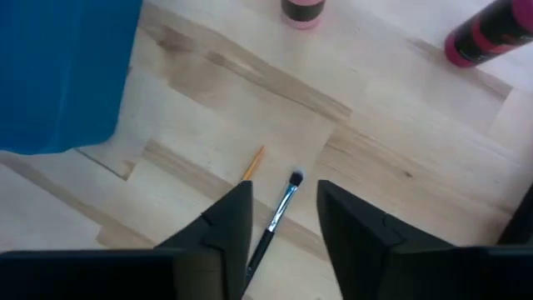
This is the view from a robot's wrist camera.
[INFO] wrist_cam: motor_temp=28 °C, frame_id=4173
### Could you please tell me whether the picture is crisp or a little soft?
A little soft

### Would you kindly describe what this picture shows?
A black two-fingered gripper is above a light wooden surface with a dark-tipped brush, a thin orange pointed stick, a blue container and pink-and-black items near the top edge.

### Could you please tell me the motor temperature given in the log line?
The motor temperature is 28 °C.

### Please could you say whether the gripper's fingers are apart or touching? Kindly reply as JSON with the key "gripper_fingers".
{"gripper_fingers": "apart"}

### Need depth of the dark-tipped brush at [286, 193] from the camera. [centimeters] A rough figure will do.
22

